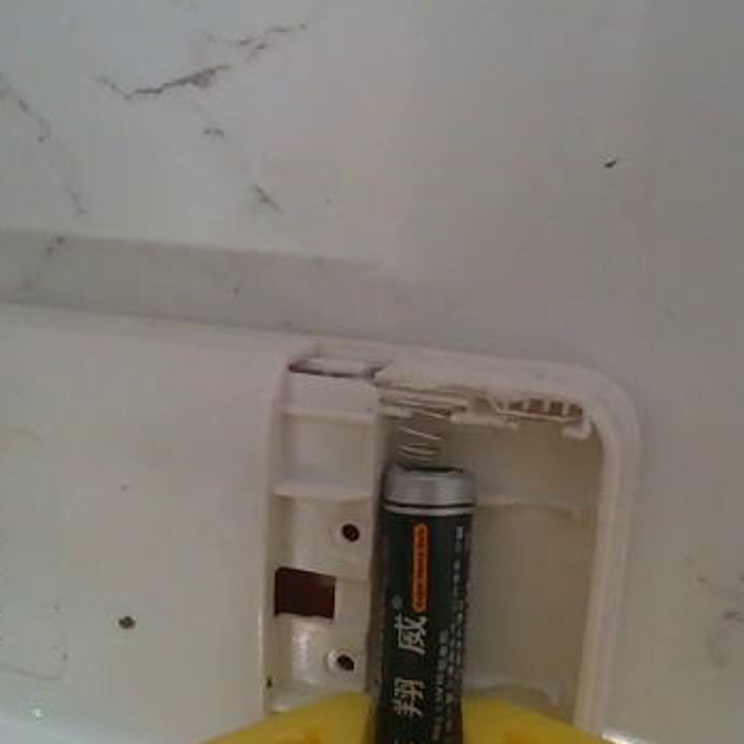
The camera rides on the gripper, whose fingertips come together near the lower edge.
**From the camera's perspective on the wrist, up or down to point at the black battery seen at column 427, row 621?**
up

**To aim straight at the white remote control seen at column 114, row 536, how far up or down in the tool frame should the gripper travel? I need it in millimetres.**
up 20 millimetres

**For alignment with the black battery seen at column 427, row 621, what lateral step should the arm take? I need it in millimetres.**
right 1 millimetre

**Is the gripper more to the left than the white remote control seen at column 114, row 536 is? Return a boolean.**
false

